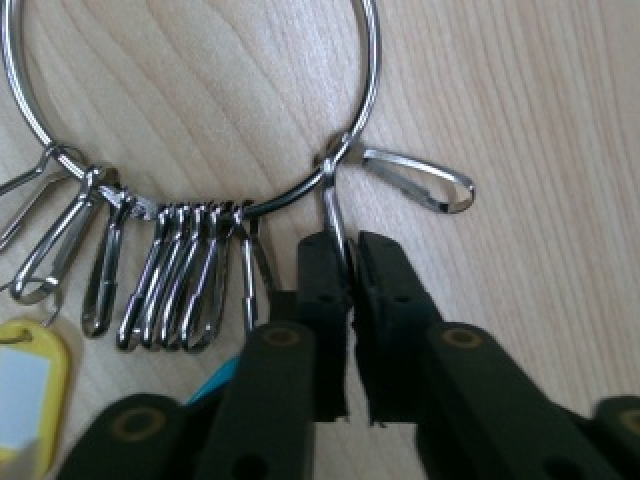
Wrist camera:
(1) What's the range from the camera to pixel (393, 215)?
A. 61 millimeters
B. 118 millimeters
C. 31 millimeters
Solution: B
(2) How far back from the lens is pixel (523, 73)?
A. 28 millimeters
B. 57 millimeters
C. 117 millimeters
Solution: C
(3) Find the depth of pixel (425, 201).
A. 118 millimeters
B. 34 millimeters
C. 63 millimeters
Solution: A
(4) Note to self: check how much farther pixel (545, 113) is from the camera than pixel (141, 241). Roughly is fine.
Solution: 20 millimeters
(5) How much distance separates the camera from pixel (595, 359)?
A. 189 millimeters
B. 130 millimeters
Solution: B
